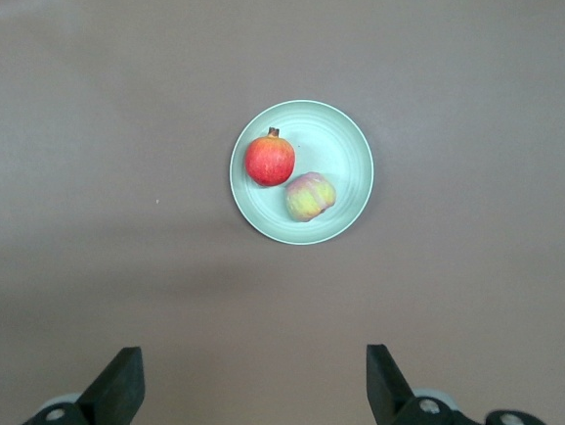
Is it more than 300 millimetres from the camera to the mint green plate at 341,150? Yes.
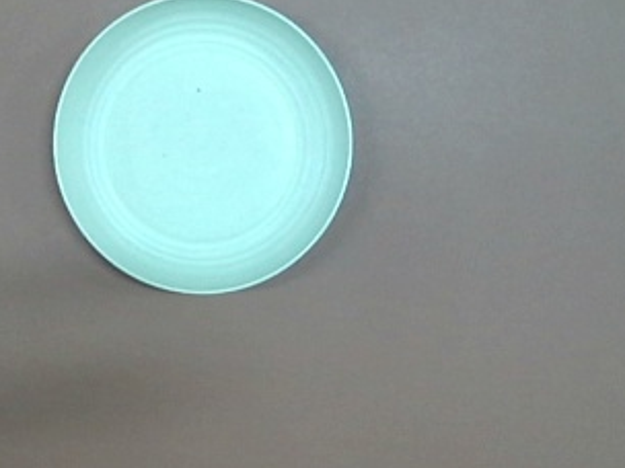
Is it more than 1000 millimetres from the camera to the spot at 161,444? No.
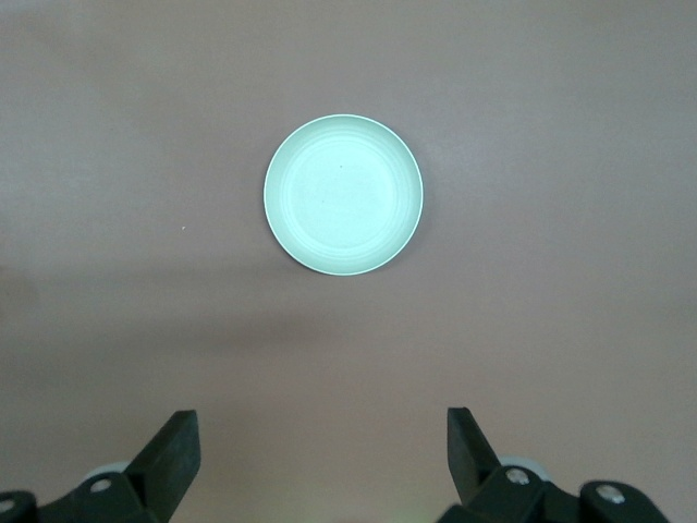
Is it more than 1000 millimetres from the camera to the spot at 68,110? No.
